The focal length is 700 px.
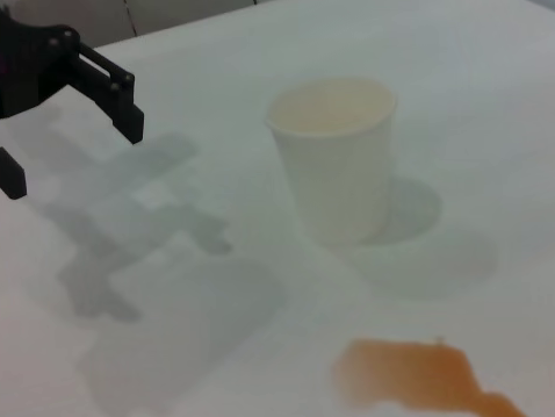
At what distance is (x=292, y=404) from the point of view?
33.3cm

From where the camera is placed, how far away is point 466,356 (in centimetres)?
34.1

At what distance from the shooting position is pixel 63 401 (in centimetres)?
35.7

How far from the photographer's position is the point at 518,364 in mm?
333

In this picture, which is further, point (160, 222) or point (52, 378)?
point (160, 222)

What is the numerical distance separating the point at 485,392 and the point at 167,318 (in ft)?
0.57

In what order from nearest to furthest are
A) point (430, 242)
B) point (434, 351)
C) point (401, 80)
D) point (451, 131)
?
point (434, 351)
point (430, 242)
point (451, 131)
point (401, 80)

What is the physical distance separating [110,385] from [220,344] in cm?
5.8

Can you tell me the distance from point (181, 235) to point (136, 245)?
0.03 meters

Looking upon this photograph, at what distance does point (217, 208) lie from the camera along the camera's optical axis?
476mm

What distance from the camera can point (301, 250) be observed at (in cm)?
42.7

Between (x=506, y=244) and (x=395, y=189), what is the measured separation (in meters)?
0.09

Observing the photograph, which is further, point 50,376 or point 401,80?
point 401,80

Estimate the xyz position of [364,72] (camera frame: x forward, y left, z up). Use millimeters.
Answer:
(614, -76, 119)

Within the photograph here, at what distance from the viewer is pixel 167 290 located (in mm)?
414

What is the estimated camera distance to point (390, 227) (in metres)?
0.43

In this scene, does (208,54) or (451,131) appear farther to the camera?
(208,54)

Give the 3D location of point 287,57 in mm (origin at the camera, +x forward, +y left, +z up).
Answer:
(665, -9, 143)

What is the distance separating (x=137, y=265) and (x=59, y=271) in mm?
49

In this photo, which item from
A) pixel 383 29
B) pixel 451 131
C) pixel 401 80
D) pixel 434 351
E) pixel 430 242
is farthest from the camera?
pixel 383 29

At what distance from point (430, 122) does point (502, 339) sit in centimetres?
22.5

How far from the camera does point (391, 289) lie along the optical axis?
0.39 metres

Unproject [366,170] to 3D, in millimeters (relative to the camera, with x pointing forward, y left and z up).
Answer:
(388, -49, 21)
